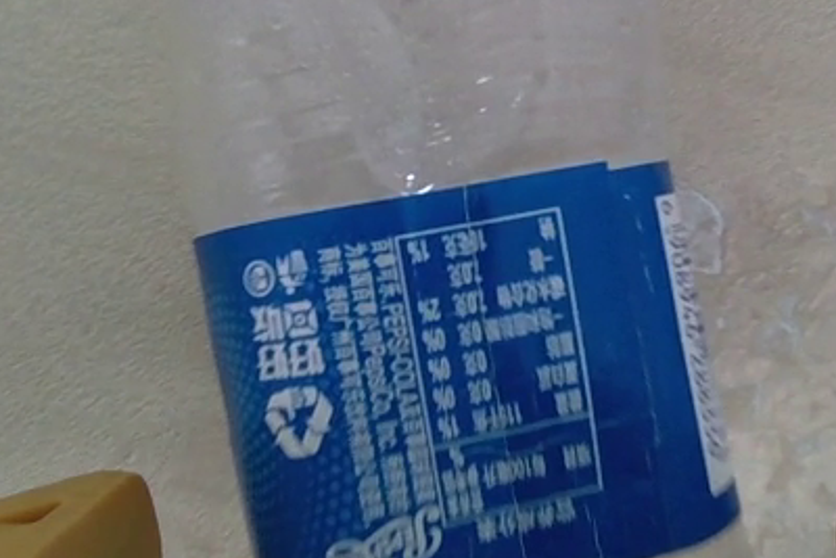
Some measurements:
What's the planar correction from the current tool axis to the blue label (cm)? 0.3cm to the left and 2.1cm up
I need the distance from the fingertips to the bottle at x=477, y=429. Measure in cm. approx. 1.7cm
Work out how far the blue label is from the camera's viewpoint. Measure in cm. approx. 8.1cm
